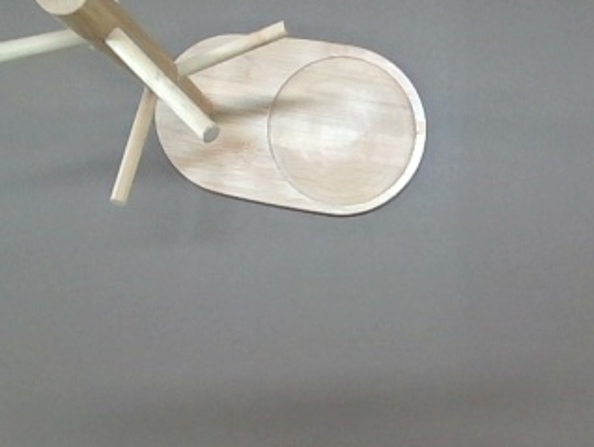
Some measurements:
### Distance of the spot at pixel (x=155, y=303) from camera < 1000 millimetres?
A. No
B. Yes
B

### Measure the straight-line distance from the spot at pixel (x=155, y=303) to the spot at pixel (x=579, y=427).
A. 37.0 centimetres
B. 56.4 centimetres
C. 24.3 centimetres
A

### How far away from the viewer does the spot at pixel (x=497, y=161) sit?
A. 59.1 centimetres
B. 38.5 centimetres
A

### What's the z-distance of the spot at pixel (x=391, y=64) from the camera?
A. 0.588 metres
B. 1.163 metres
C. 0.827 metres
A

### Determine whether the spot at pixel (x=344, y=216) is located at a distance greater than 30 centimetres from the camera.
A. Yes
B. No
A

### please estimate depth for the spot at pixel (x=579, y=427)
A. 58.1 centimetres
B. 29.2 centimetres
A

